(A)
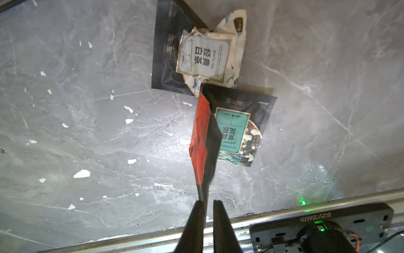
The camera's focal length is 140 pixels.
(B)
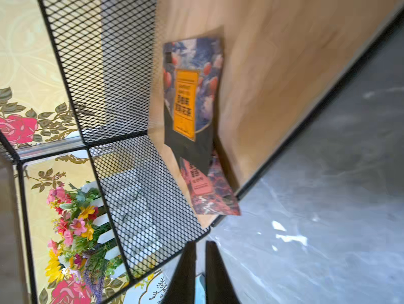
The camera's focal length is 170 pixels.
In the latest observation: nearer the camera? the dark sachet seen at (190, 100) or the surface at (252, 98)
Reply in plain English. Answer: Going with the surface at (252, 98).
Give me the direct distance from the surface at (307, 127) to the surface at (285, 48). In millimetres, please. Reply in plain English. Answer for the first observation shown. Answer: roughly 88 mm
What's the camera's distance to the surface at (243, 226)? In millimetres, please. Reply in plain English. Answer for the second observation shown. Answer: Its depth is about 163 mm.
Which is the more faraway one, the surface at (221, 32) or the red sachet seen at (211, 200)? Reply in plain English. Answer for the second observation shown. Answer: The red sachet seen at (211, 200) lies farther out.
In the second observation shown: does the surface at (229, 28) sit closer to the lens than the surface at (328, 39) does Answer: no
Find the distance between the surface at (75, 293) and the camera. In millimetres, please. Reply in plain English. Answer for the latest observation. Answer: Depth: 461 mm.
